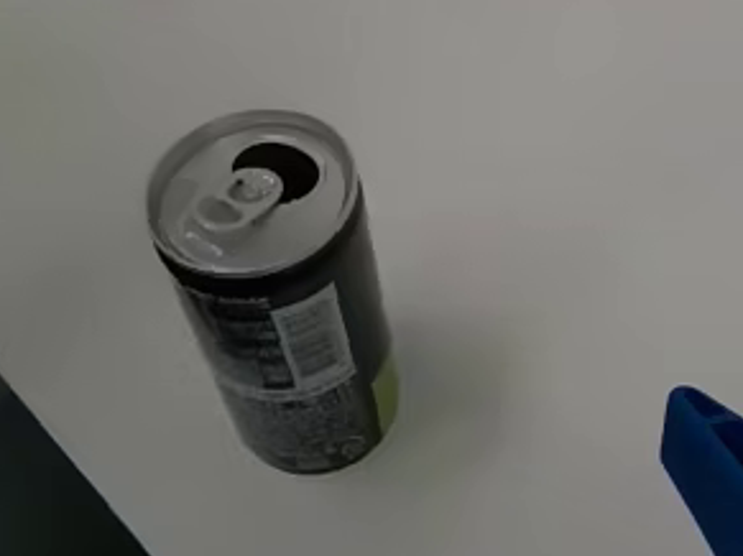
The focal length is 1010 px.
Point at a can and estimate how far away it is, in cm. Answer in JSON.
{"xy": [271, 292], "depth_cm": 23.1}
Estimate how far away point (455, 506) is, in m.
0.281
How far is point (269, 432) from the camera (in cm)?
28.0
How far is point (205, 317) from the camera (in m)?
0.245
